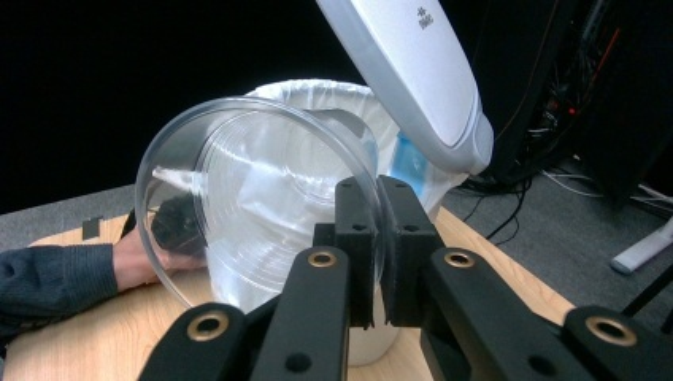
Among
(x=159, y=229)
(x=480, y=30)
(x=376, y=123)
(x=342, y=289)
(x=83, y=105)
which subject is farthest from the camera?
(x=480, y=30)

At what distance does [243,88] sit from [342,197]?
4.261 ft

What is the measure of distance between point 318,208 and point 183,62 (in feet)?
3.83

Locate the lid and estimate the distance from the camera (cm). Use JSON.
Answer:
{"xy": [413, 72], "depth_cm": 18.7}

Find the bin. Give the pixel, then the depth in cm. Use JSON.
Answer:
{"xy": [318, 91], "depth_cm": 37.6}

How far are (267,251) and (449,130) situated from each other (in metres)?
0.13

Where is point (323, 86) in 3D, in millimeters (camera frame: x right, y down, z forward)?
(-14, -112, 375)

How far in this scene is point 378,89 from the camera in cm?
17.0

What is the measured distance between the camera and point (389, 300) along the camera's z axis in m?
0.08

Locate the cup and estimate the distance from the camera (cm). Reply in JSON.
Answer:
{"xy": [245, 197], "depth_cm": 17.0}

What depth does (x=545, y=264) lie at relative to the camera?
131.2 cm

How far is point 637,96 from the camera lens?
140.1 centimetres

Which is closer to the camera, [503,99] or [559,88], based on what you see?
[503,99]

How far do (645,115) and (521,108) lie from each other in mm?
487

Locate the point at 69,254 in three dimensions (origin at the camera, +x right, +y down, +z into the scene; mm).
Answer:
(-295, 72, 378)

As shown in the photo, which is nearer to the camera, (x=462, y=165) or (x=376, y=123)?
(x=462, y=165)

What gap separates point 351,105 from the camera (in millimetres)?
377

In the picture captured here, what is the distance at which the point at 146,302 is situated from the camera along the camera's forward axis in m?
0.42

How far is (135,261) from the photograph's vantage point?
39.1cm

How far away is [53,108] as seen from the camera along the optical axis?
1047 mm
